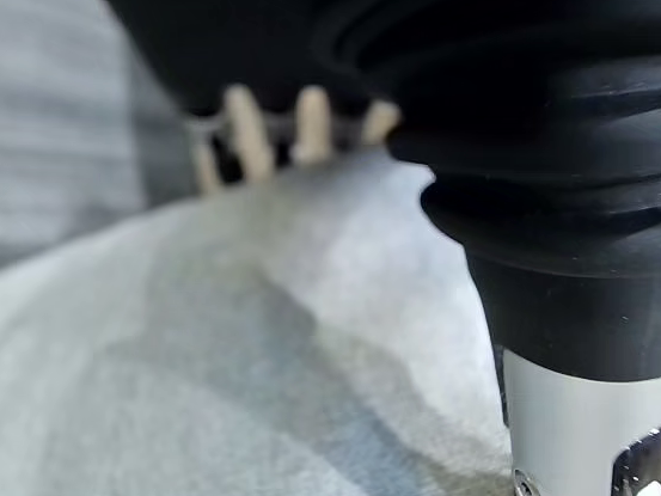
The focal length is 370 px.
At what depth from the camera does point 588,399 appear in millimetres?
71

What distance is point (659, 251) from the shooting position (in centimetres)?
5.3

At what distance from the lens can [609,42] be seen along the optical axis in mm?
47

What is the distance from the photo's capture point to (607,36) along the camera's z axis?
0.05 meters

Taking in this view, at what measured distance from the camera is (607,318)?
0.06 m

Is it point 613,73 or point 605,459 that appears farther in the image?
point 605,459

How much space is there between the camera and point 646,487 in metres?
0.08

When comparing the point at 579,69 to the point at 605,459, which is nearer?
the point at 579,69

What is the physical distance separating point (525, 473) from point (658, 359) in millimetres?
43

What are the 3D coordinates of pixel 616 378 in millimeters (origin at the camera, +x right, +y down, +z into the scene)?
(52, 24, 68)

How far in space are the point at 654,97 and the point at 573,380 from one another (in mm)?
50

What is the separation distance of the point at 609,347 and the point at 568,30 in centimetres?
5.2

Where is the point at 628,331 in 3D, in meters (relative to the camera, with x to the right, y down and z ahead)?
(0.051, 0.014, 0.063)

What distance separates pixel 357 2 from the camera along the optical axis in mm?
61

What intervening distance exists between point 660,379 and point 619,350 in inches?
0.47

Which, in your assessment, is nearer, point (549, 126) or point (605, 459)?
point (549, 126)

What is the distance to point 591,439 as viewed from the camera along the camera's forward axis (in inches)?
2.94
